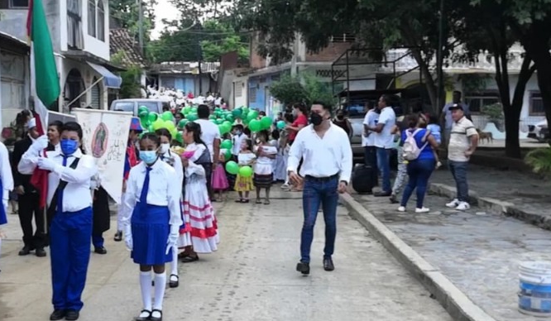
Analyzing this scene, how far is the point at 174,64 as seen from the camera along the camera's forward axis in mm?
66354

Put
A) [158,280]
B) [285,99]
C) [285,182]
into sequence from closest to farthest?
[158,280], [285,182], [285,99]

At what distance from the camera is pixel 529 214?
1252cm

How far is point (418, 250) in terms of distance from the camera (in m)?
10.1

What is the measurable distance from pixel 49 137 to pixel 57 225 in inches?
59.4

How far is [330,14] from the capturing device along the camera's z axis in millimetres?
22288

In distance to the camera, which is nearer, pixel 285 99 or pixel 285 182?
pixel 285 182

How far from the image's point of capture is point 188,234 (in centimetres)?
928

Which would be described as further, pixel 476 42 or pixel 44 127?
pixel 476 42

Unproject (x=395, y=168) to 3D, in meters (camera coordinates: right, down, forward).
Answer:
(2.80, 0.19, 18.86)

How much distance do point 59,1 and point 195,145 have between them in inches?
586

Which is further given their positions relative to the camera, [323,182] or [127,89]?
[127,89]

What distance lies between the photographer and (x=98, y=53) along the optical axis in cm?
2868

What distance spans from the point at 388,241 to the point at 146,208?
15.9 ft

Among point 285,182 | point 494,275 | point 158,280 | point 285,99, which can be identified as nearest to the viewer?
point 158,280

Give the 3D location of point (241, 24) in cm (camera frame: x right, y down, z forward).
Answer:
(-122, -476, 2784)

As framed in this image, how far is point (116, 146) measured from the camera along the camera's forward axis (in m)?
9.60

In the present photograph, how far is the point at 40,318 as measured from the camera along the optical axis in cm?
689

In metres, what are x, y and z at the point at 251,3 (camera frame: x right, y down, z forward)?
(-0.93, -5.82, 29.62)

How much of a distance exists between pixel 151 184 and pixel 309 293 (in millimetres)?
2221

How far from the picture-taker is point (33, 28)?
10556 mm

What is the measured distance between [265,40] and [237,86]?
52.1 feet

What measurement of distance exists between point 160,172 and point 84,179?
0.66 metres
